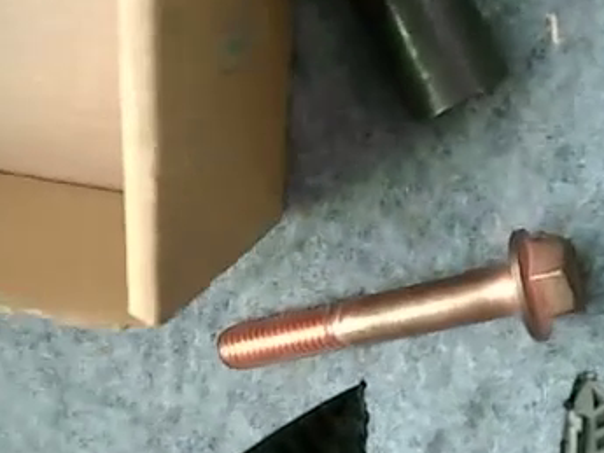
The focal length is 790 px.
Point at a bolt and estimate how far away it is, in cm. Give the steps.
Pixel: (389, 310)
Edge pixels: (283, 309), (585, 278)
Apparent span = √((585 - 283)² + (309 - 278)²) = 304 px
True span ≈ 6.2 cm
Distance from the camera = focal length × true span / apparent span = 790 × 6.2 / 304 = 16.1 cm
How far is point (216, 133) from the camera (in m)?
0.114
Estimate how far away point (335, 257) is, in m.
0.158
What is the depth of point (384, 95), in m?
0.143
